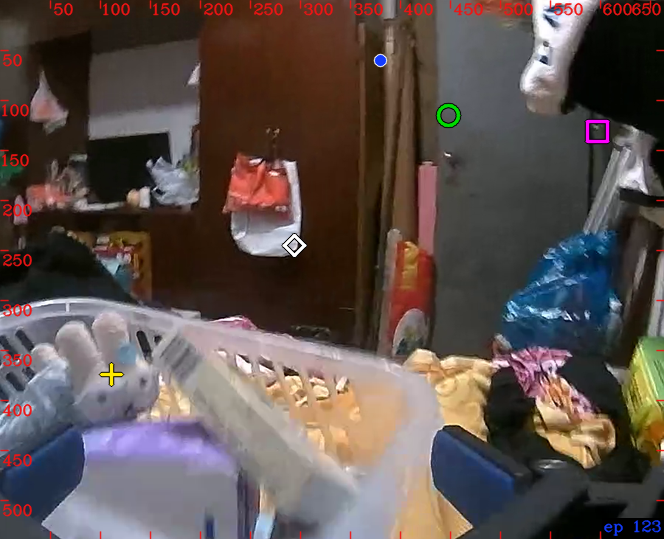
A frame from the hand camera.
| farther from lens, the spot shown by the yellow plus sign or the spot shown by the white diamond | The spot shown by the white diamond |
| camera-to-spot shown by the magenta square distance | 8 feet |
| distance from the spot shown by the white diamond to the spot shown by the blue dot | 3 feet |
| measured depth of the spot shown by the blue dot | 9 feet |
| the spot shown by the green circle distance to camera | 8 feet |
